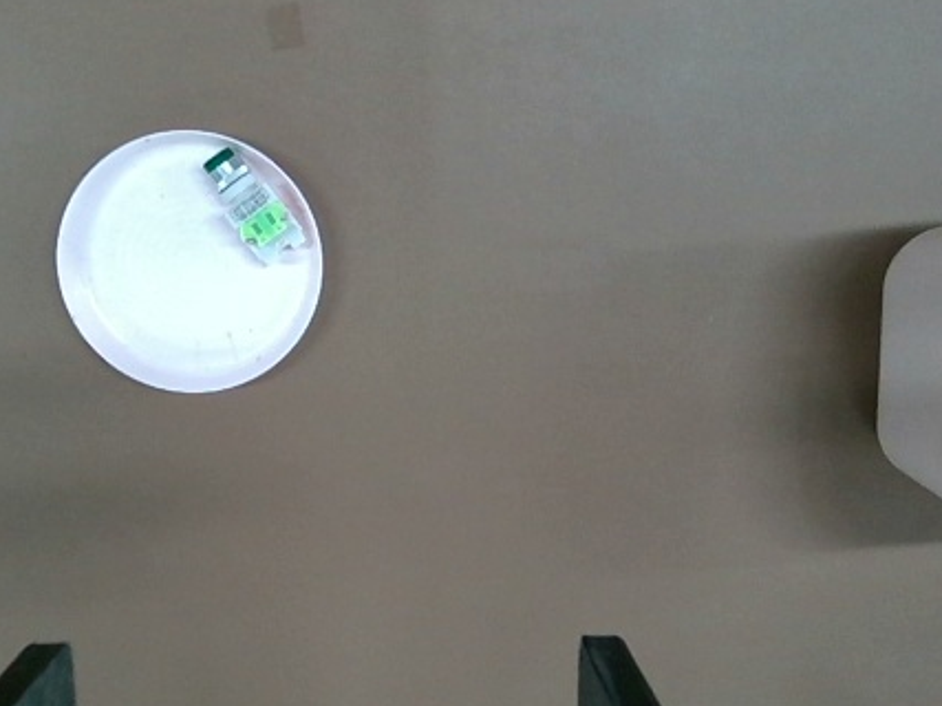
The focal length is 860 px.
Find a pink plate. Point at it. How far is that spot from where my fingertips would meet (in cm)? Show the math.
Where the fingertips would meet: pixel (333, 659), depth ≈ 16.4 cm
Pink plate: pixel (137, 294), depth ≈ 61.7 cm
Ahead = object depth - fingertip depth = 61.7 - 16.4 = 45.3 cm
Right of the fingertips ≈ -16.9 cm
Down from the fingertips ≈ -9.2 cm
Distance = sqrt(ahead^2 + right^2 + down^2) = sqrt(45.3^2 + (-16.9)^2 + (-9.2)^2) = 49.2 cm
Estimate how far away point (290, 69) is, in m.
0.596
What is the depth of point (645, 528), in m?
0.673
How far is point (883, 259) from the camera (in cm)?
64.3
